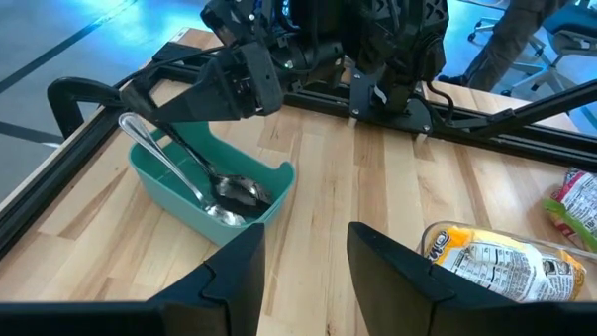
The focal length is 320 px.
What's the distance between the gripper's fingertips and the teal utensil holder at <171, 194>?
8.4 inches
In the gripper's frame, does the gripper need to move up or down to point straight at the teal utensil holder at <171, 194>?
down
